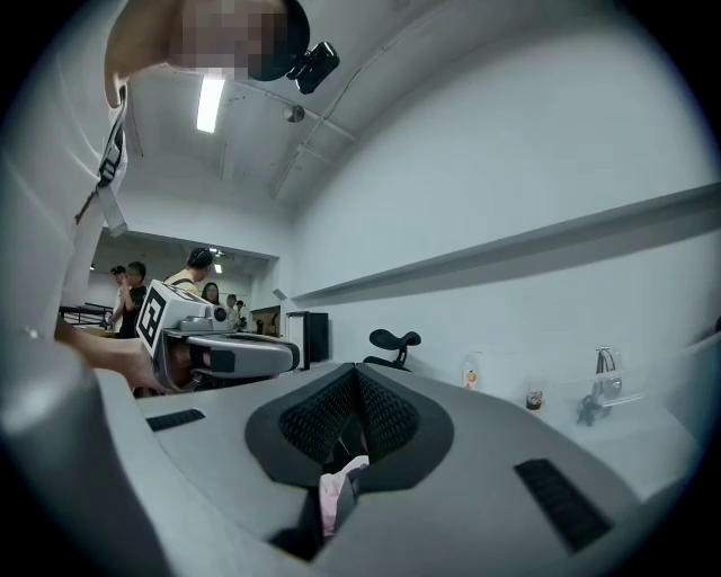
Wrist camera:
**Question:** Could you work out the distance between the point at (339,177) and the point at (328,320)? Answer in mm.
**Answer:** 1599 millimetres.

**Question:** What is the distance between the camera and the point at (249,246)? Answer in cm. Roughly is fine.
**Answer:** 221 centimetres.

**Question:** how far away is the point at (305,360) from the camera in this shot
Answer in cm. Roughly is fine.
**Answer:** 114 centimetres.

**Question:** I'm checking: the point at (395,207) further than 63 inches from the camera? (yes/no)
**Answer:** No.

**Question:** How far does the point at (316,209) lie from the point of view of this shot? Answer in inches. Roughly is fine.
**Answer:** 81 inches.

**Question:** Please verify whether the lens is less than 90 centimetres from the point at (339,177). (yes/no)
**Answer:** No.

